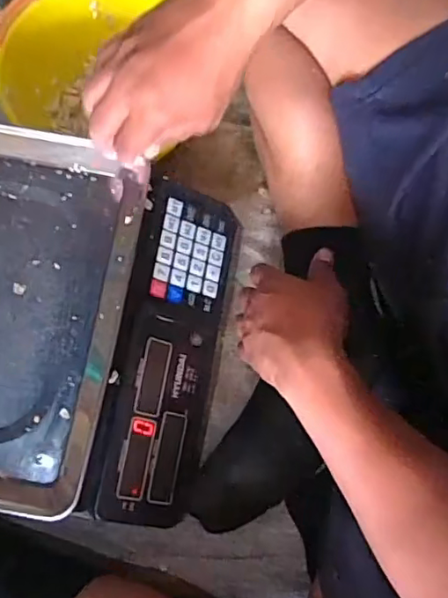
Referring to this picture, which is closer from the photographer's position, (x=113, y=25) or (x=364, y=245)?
(x=364, y=245)

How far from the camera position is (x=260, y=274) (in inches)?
20.66

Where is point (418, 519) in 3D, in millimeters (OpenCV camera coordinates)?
(129, 147, 364)

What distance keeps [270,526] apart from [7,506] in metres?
0.250

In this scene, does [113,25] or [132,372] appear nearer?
[132,372]

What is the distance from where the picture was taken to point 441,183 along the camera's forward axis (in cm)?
50.7

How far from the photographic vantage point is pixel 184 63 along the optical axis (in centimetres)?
42.8

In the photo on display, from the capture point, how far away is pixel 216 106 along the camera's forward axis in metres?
0.457

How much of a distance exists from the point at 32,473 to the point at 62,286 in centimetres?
16.5

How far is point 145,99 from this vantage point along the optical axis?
43.7cm

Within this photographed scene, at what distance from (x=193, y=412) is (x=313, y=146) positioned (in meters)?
0.282

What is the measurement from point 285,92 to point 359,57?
7.0 cm

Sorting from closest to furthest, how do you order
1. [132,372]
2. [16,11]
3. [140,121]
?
[140,121]
[132,372]
[16,11]

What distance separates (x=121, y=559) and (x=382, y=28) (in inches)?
21.28

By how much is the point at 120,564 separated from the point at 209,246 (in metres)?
0.329

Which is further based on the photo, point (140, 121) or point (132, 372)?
point (132, 372)

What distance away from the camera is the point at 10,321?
0.502m

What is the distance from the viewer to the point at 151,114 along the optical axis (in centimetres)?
44.5

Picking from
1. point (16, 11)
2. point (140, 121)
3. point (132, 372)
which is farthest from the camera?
point (16, 11)

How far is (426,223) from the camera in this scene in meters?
0.511

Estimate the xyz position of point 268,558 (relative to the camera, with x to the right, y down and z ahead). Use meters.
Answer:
(0.043, 0.256, 0.530)

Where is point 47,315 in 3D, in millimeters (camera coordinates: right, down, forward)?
(-157, 17, 501)

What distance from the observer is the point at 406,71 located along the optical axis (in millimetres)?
509
